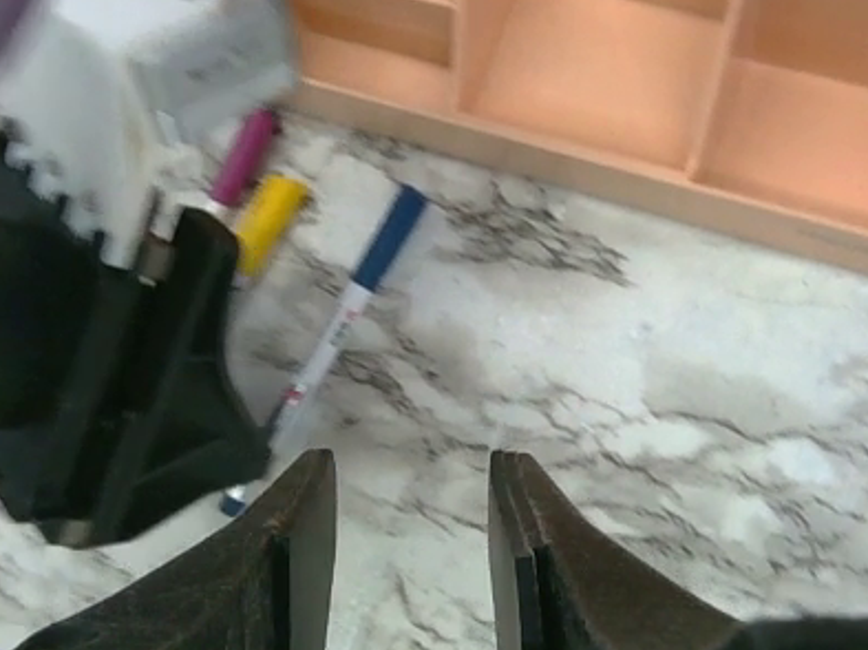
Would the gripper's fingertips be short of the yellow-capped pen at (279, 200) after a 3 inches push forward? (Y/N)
Y
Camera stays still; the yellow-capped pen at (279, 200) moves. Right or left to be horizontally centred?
right
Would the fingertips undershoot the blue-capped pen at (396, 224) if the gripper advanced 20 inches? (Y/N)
N
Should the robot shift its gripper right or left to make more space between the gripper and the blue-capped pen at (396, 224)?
right
